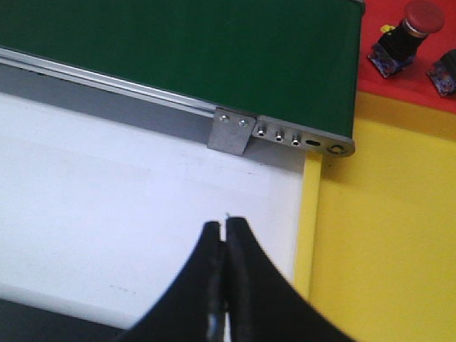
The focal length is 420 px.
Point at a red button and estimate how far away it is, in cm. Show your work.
Pixel: (424, 16)
Edges: (405, 16), (443, 16)
Apparent span = 443 − 405 = 38 px
Real span ≈ 3.5 cm
Distance from the camera = focal length × real span / apparent span = 420 × 3.5 / 38 = 38.7 cm
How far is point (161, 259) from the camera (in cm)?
33.2
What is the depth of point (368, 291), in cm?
34.1
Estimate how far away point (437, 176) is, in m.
0.40
